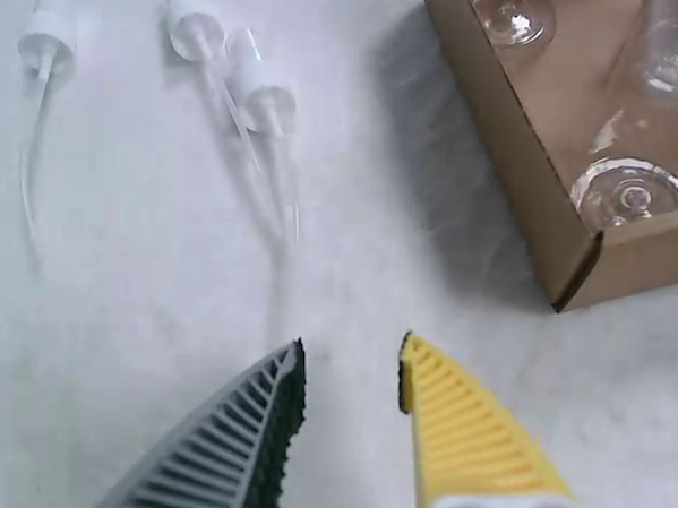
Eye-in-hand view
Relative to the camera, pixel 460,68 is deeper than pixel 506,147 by 0.03 meters.
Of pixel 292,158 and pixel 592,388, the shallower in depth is pixel 592,388.
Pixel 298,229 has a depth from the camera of 0.19 meters.
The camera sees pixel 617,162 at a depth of 0.18 meters.
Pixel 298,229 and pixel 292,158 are 0.03 meters apart.
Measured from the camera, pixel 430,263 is 0.18 meters away.
